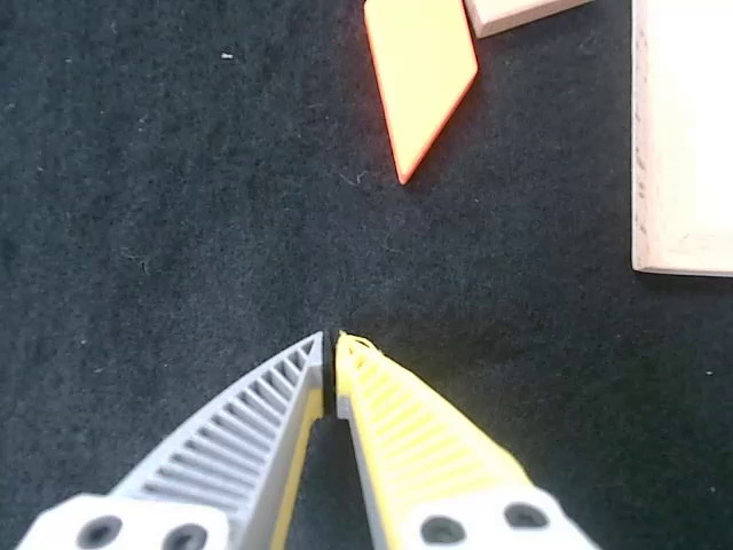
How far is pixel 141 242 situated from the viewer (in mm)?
138

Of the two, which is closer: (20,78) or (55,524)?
(55,524)

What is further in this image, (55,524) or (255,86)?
(255,86)

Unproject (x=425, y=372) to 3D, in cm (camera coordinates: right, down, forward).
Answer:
(1.8, 2.6, 13.1)

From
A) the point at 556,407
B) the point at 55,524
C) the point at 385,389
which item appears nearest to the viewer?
the point at 55,524

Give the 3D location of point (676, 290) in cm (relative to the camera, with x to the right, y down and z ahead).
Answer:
(7.9, 0.5, 12.9)

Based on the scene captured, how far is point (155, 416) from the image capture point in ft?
0.438

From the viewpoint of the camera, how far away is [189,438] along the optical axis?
0.299ft

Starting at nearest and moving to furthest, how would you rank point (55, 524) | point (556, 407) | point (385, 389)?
1. point (55, 524)
2. point (385, 389)
3. point (556, 407)

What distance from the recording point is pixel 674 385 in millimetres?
127

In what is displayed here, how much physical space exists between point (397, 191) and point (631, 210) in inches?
2.32

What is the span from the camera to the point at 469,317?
13.1 cm

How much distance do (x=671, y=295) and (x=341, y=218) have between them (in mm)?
84

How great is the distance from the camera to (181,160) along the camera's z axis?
13.9 cm

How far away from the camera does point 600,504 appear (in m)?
0.126

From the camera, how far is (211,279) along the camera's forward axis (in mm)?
136

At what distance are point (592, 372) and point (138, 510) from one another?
4.13 inches

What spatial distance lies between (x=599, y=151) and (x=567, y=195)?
0.046ft

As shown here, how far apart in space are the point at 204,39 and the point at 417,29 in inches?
2.29

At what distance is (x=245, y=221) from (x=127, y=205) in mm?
32

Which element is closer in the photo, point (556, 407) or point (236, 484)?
point (236, 484)

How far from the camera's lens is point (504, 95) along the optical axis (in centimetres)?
13.7

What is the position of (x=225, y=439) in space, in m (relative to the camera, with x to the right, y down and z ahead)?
(-0.023, 0.030, 0.091)
